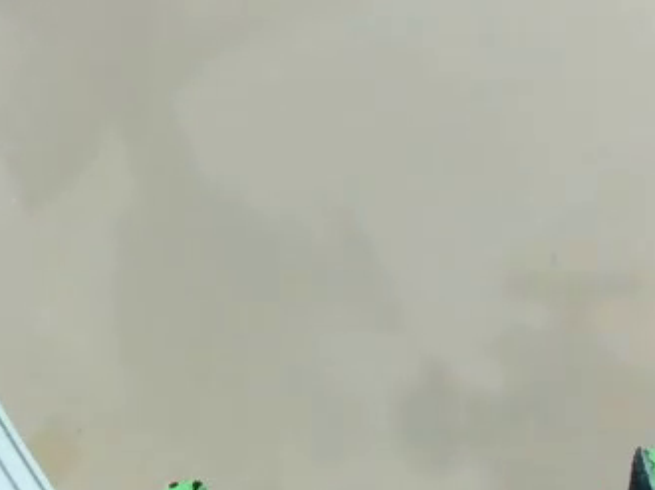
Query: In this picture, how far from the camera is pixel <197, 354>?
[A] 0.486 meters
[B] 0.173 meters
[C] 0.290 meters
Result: [A]
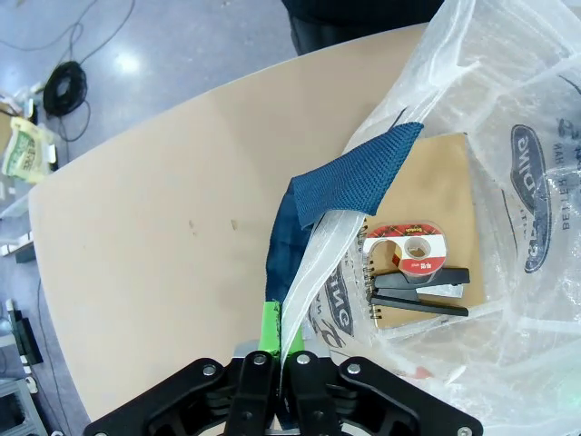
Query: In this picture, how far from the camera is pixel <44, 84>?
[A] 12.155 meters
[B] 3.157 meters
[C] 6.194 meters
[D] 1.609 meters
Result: [D]
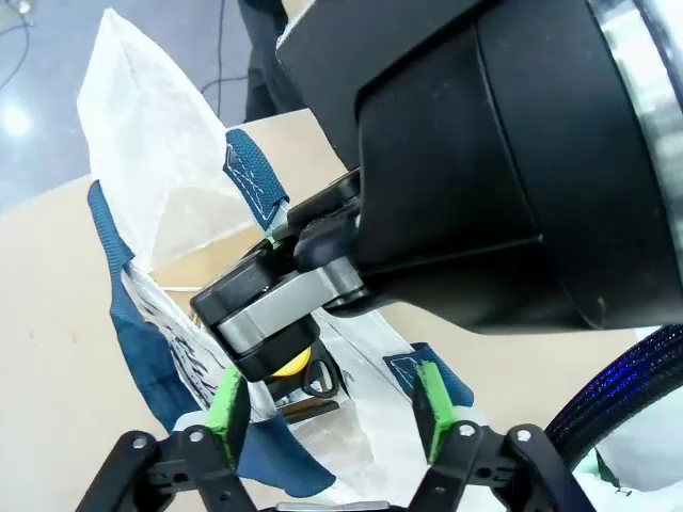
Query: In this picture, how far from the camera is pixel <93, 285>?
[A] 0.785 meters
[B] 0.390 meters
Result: [B]
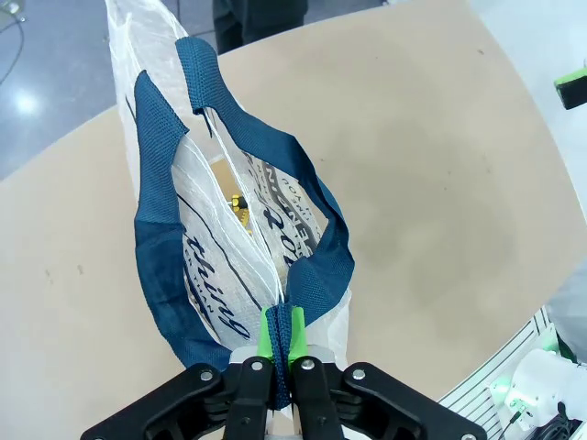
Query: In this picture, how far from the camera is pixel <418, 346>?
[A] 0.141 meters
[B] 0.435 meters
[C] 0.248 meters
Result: [B]
